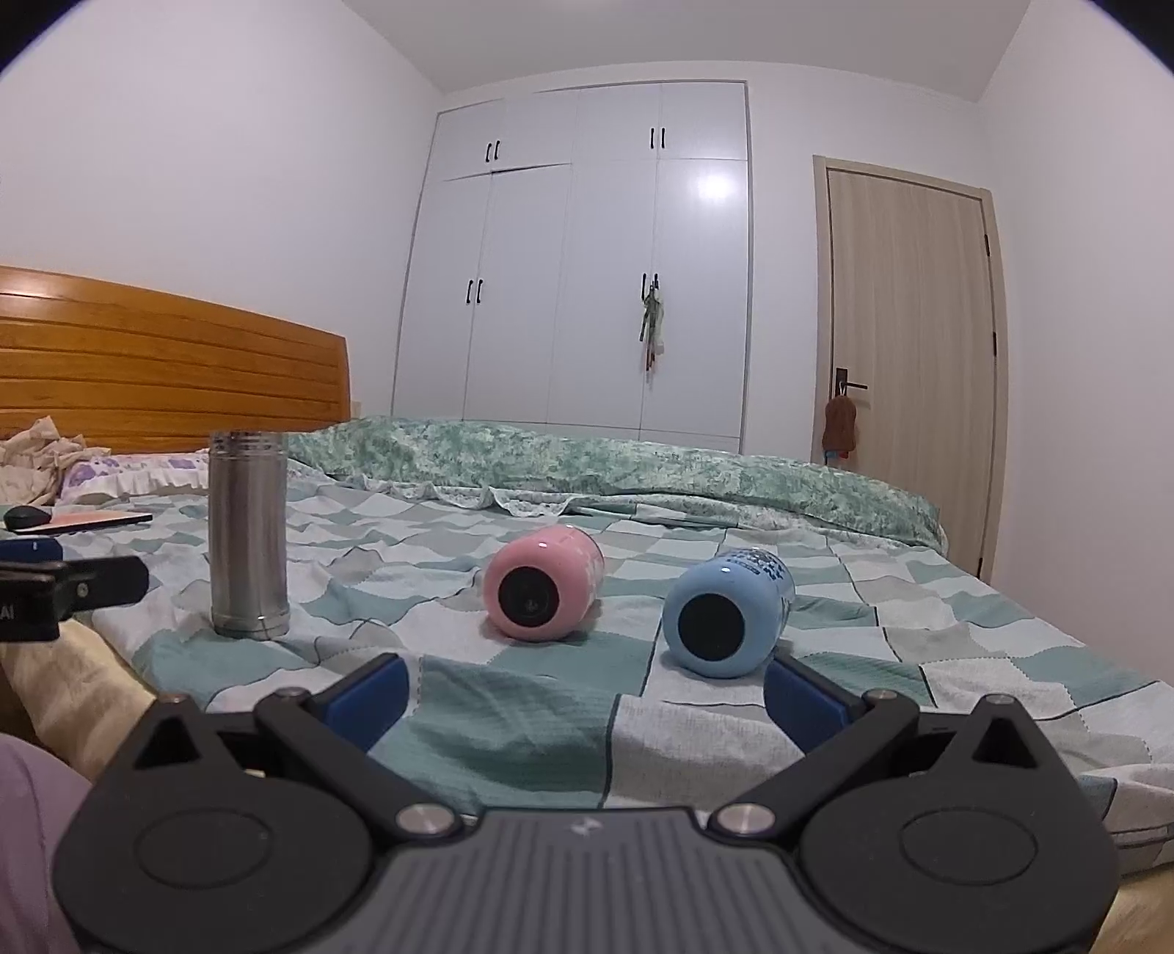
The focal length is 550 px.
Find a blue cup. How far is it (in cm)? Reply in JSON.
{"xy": [726, 612], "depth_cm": 34.5}
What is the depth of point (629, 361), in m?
2.307
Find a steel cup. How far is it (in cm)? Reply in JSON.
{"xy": [249, 533], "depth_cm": 32.8}
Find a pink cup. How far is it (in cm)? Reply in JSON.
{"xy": [542, 583], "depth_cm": 39.3}
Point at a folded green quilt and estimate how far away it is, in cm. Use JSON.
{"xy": [624, 470], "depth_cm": 117.8}
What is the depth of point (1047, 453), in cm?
156.7
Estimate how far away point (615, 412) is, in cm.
234.9
